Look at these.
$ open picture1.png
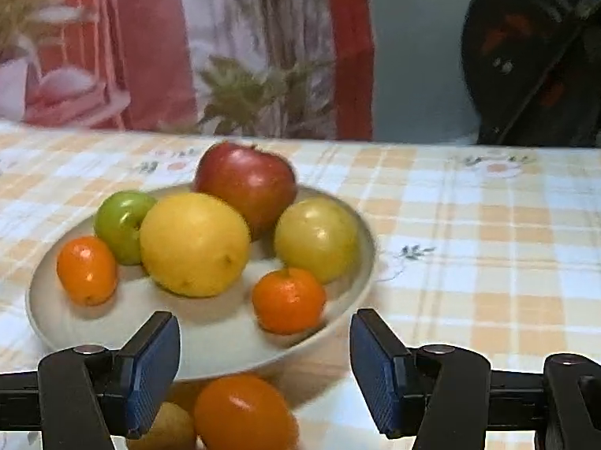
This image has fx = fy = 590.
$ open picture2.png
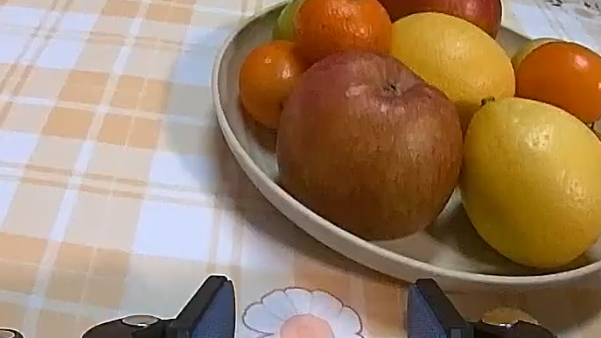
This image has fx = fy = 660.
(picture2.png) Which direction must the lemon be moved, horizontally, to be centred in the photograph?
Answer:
Left
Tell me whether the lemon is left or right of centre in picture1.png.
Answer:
Left
